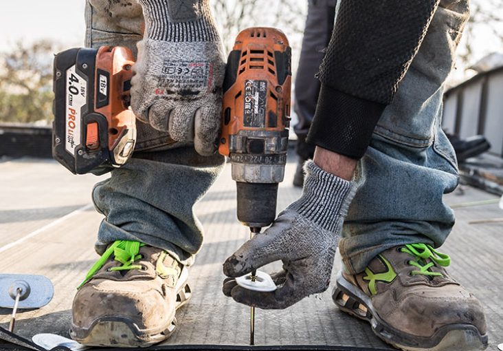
Input: From where this photo was taken, how far away is pixel (408, 186), in mm? A rough figure will do.
Output: 961 mm
Input: Distance of the battery pack from the lens, in mm? A rough figure will do.
Output: 927 mm
Input: camera to the drill bit distance pls
(Unit: mm) A rough figure will do.
Output: 878 mm
Input: the depth at the safety shoe near (129, 298), in mm? A rough figure will do.
Output: 870 mm
Input: How far does the grey work glove near (295, 243) lie from the point of view of this shot, in mm? A rough figure will do.
Output: 841 mm
Input: Compare the depth of pixel (440, 79) and pixel (362, 0); which is closer to the camera?
Output: pixel (362, 0)
Input: Between the drill bit near (252, 308) and the safety shoe near (129, 298), how far is it, in mm? A rough figure will do.
Output: 119 mm
Input: In this picture, how far from the camera is pixel (181, 87), in mm? A rough figure will do.
Output: 879 mm
